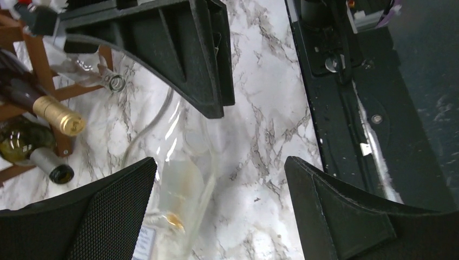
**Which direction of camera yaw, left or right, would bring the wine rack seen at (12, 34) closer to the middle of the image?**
Left.

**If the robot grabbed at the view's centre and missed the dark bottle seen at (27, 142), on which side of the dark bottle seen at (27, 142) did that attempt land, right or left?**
Right.

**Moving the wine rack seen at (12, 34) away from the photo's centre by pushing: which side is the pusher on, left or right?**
Right.

